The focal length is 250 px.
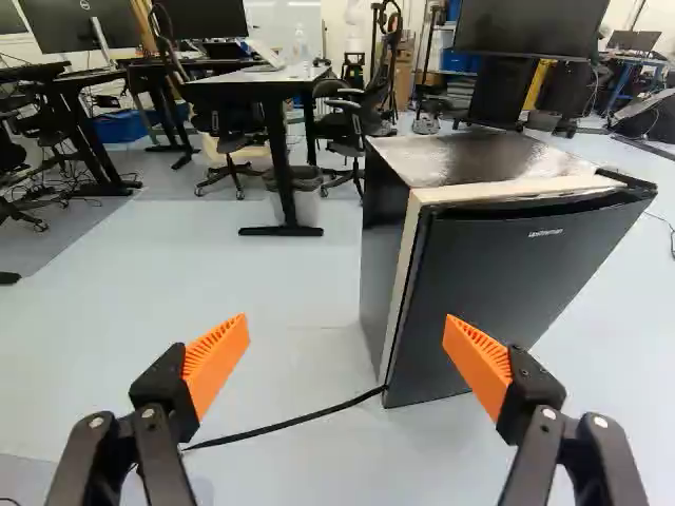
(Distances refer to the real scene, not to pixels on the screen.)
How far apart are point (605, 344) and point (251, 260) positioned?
5.870ft

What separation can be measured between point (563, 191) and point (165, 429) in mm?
608

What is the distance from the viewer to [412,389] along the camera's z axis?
80.8cm

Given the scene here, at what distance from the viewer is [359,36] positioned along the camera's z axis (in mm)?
2829

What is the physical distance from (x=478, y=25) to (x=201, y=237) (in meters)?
4.207

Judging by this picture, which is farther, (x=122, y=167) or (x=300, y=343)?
(x=122, y=167)

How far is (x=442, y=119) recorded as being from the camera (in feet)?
13.738

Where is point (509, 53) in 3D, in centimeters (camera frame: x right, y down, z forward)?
(205.6, -266.5, 311.6)

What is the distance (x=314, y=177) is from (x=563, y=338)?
4.914 feet

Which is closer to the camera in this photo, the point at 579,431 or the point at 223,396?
the point at 579,431

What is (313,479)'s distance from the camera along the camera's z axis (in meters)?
0.737

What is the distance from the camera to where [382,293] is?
72.8 cm

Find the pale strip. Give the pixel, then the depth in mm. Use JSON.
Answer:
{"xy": [396, 299], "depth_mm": 606}

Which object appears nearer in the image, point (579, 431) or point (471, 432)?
point (579, 431)

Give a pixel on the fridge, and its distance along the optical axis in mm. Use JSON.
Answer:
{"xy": [464, 158], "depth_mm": 566}

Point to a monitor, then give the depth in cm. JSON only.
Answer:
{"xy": [79, 22], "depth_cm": 150.4}

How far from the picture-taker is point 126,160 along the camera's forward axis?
9.646ft

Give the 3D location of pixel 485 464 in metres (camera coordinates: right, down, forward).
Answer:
(0.424, 0.619, 0.761)

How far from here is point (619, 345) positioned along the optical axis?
1070mm

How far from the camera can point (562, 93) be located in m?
3.437
